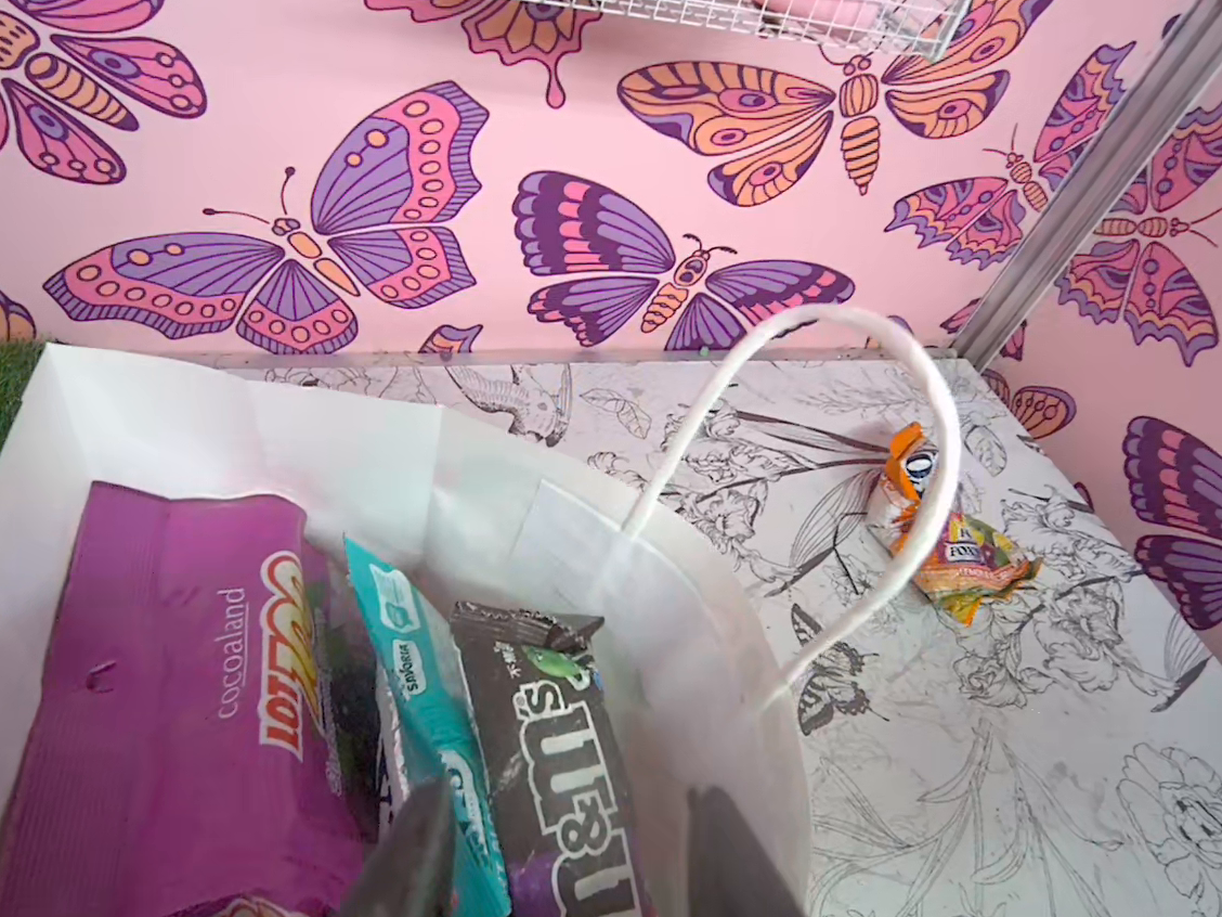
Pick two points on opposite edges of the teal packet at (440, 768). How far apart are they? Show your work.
Physical span ≈ 2.3 cm
Opposite edges: (401, 777), (480, 760)
Span in the image = √((480 − 401)² + (777 − 760)²) = 81 px
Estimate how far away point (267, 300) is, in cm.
57.1
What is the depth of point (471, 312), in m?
0.627
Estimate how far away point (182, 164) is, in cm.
48.8
